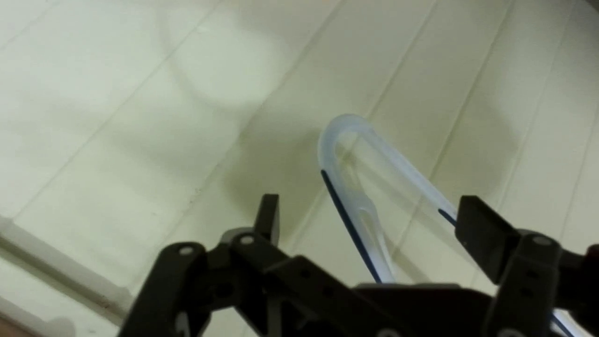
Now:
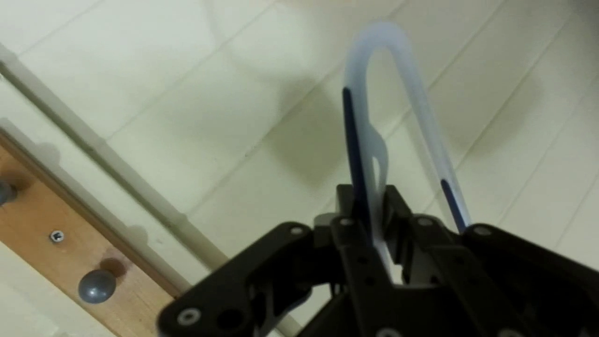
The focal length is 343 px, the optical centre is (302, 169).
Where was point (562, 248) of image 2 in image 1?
[572, 230]
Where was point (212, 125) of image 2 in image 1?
[145, 175]
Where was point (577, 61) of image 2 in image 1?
[539, 29]
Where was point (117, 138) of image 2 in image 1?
[27, 214]
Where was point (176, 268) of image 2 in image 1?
out of view
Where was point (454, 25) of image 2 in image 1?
[401, 16]
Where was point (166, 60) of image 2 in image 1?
[78, 112]
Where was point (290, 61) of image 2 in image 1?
[225, 86]
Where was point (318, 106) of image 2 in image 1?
[267, 129]
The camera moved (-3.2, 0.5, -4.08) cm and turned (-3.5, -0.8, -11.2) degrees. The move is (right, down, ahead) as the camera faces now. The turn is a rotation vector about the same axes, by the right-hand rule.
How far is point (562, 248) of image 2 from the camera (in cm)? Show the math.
Match in image 1: (572, 230)
Lens distortion: small
Corrected for the turn = (572, 230) rotated by (3.5, 0.8, 11.2) degrees = (561, 261)
Parallax in y = 261 - 248 = 13 px
Pixels from centre = 261 - 169 = 92 px
Depth = (focal length × move down - pixels from centre × move ahead) / parallax = (343 × 0.5 - 92 × (-4.08)) / 13 = (171.5 - (-375.36)) / 13 = 546.86 / 13 = 42.1 cm
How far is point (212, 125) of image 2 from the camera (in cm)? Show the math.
Match in image 1: (145, 175)
Lens distortion: small
Corrected for the turn = (145, 175) rotated by (3.5, 0.8, 11.2) degrees = (154, 124)
Parallax in x = 154 - 212 = -58 px
Pixels from centre = 154 - 302 = -148 px
Depth = (focal length × move right - pixels from centre × move ahead) / parallax = (343 × (-3.2) - (-148) × (-4.08)) / (-58) = (-1097.6 - 603.84) / (-58) = -1701.44 / (-58) = 29.3 cm
